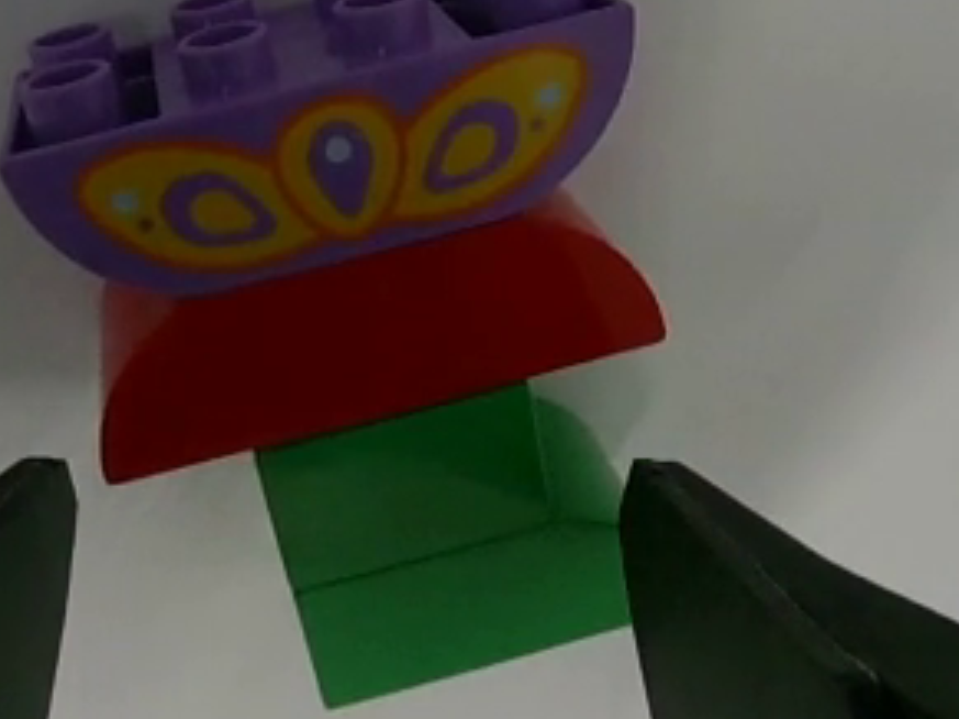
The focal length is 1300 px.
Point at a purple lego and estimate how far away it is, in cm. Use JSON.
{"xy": [258, 143], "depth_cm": 12.5}
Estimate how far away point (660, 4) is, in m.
0.157
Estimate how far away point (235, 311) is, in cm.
13.6
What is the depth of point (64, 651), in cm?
18.4
